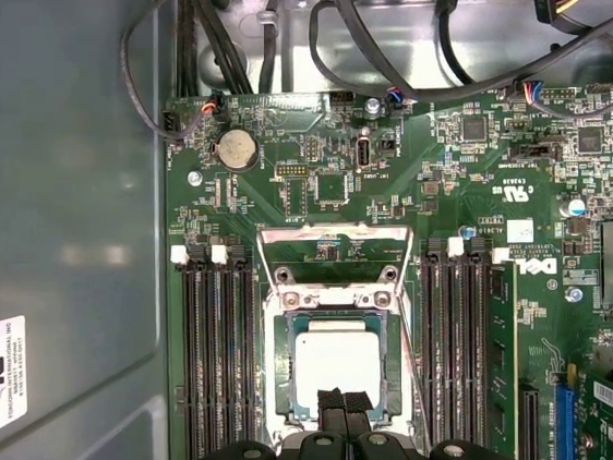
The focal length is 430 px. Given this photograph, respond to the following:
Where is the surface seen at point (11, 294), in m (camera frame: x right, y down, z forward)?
(-0.086, 0.019, 0.126)

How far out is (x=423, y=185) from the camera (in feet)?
0.727

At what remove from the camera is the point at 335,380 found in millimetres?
212

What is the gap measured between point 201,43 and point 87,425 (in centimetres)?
20.3

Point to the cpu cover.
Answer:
(332, 232)

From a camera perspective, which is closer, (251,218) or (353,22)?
(353,22)

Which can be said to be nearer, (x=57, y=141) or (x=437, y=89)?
(x=57, y=141)

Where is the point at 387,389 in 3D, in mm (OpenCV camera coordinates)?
(42, 82, 219)

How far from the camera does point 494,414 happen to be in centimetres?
20.5

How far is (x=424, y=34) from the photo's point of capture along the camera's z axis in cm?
23.7

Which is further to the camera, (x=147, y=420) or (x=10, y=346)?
(x=147, y=420)

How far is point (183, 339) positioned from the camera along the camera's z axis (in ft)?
0.739

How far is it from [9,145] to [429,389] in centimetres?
20.5

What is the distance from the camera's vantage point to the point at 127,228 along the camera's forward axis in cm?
19.8

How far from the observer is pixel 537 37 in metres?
0.233

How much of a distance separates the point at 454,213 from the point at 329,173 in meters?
0.067

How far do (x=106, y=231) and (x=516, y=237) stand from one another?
7.64 inches

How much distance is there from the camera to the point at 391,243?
223 mm
